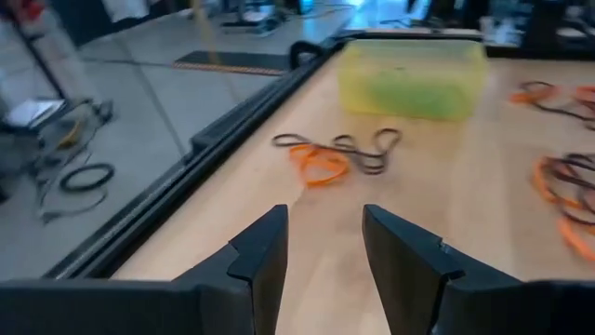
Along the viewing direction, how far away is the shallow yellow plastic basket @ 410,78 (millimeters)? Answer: It's about 371mm away.
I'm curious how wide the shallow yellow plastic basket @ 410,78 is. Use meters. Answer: It's about 0.174m across.
